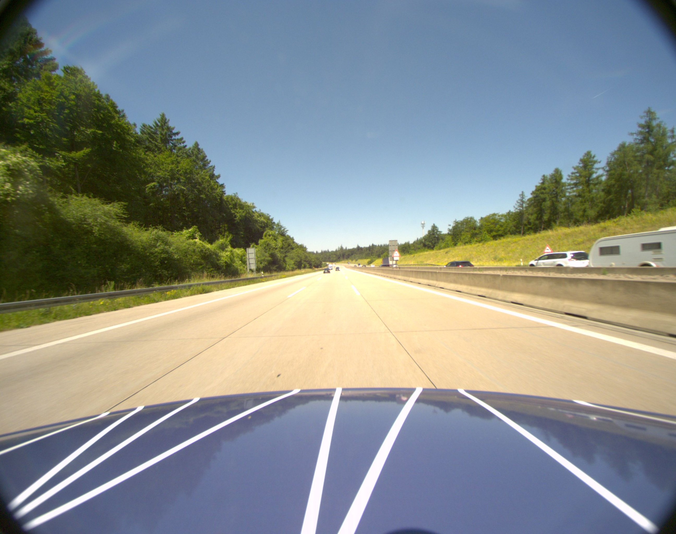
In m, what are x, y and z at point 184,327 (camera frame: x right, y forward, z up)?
(-4.72, 7.23, -1.76)

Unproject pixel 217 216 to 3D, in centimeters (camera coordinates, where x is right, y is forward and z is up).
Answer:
(-3124, 6071, 1369)

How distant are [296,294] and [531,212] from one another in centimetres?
9162

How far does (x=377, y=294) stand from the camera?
1355 cm

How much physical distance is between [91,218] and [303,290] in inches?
496

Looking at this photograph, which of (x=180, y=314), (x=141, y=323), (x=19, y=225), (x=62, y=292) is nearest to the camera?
(x=141, y=323)

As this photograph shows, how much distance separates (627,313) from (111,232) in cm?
2300

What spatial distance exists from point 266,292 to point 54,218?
1069cm

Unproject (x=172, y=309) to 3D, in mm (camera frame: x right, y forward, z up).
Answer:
(-7643, 10852, -1811)

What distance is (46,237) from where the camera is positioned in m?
11.6

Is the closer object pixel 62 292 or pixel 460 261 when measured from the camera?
pixel 62 292

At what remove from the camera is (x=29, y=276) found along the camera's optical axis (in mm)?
11077

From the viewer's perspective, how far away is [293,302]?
462 inches

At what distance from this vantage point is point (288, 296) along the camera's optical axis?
1412 cm

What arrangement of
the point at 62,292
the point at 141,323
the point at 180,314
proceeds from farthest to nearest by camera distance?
the point at 62,292 → the point at 180,314 → the point at 141,323

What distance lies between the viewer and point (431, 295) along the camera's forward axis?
1218cm

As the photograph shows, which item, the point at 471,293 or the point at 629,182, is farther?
the point at 629,182

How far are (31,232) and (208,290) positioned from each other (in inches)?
339

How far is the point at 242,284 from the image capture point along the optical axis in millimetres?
23784

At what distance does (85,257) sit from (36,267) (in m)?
2.68

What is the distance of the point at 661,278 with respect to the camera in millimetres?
6447

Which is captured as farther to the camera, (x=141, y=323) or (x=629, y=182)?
(x=629, y=182)

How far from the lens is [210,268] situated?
84.9ft
